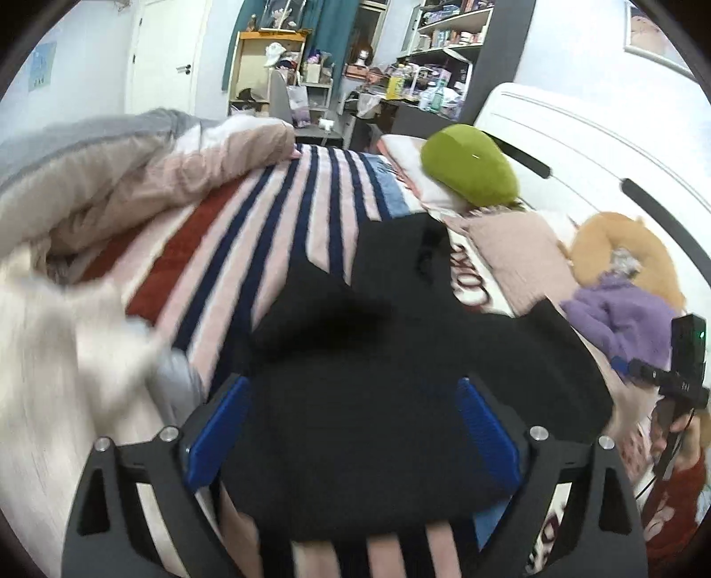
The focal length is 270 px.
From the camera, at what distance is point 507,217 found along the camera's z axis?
66.2cm

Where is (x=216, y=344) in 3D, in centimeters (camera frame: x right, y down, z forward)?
(-18.3, 5.8, 32.5)

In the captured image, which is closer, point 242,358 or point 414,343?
point 242,358

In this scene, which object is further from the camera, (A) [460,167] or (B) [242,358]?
(A) [460,167]

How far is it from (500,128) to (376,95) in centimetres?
90.3

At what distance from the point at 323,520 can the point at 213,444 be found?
0.190 metres

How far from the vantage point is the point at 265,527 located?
0.173m

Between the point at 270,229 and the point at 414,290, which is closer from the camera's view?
the point at 414,290

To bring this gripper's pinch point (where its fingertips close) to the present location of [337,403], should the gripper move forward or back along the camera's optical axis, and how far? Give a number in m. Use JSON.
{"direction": "forward", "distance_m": 0.150}

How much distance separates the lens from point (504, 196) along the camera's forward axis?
27.94 inches

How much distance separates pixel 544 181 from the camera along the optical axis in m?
0.796

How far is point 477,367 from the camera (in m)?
0.362

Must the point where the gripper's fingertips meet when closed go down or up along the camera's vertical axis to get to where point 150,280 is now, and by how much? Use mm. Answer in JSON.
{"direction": "up", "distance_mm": 68}

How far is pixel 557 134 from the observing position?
27.49 inches

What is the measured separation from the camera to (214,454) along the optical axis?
0.237 feet

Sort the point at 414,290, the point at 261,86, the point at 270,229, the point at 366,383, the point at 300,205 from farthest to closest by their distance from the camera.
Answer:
1. the point at 261,86
2. the point at 300,205
3. the point at 270,229
4. the point at 414,290
5. the point at 366,383

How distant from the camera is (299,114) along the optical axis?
4.780ft

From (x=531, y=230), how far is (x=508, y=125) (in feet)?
2.517

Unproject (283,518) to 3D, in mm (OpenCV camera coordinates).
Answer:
(-64, 197, 182)

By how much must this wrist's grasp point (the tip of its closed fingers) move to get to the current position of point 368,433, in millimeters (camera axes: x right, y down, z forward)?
(15, 104, 130)

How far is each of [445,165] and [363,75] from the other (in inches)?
91.19

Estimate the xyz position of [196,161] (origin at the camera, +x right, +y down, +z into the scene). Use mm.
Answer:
(-380, -336, 512)

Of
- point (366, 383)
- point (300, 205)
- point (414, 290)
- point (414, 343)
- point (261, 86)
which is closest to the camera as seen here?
point (366, 383)

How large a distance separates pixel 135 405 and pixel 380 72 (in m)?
3.075

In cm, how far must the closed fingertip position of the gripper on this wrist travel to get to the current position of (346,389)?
17.9

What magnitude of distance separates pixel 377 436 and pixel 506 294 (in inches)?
18.05

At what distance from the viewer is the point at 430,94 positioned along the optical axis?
1164 millimetres
